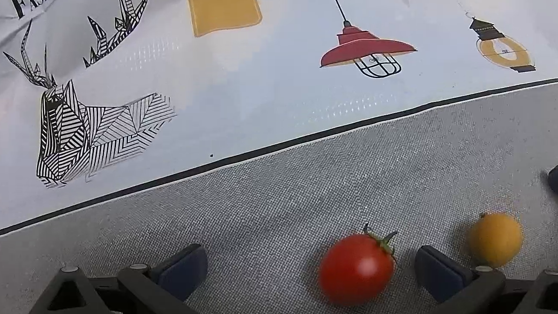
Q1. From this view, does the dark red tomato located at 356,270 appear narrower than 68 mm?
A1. Yes.

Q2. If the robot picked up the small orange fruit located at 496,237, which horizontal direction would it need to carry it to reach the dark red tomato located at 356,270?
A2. Left.

